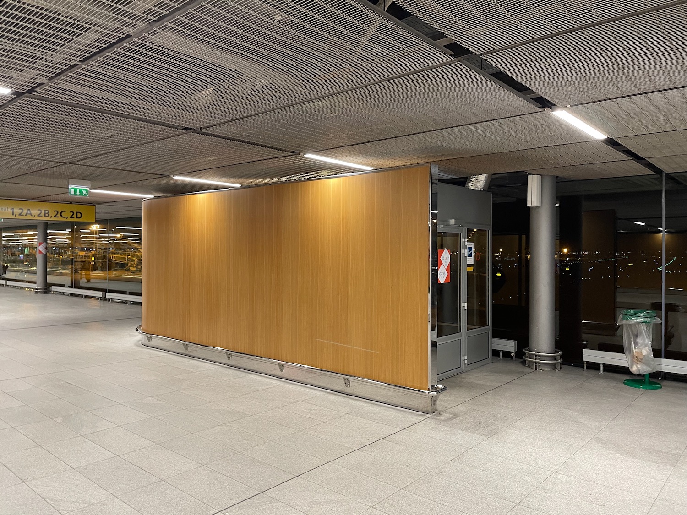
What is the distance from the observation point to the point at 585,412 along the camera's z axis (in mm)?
5840

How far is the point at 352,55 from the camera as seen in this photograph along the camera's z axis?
3.12 m

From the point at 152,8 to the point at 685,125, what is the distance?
4703mm

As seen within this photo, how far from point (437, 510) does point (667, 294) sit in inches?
240

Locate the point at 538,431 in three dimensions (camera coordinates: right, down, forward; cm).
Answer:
(201, 180, 515)

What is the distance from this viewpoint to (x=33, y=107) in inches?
166

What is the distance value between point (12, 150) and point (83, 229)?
1755 centimetres

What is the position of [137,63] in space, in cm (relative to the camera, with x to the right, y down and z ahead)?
(-135, -127, 326)

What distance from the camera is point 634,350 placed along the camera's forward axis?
275 inches

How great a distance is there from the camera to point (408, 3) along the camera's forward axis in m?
2.53

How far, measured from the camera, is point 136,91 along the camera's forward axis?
382cm

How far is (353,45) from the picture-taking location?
2971mm

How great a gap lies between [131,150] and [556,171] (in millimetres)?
5929

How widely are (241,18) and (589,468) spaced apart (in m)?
4.35

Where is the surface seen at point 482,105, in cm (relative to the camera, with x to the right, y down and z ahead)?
(114, -126, 413)

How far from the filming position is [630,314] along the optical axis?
7.04m

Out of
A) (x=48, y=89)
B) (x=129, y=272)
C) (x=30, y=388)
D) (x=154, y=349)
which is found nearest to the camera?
(x=48, y=89)

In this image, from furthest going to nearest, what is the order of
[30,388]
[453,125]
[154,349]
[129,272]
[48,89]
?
[129,272], [154,349], [30,388], [453,125], [48,89]

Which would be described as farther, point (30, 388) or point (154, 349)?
point (154, 349)

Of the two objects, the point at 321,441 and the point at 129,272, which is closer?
the point at 321,441

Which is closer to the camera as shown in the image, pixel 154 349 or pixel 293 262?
pixel 293 262

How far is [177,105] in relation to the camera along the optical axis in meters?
4.17

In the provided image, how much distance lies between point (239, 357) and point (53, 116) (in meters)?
4.58
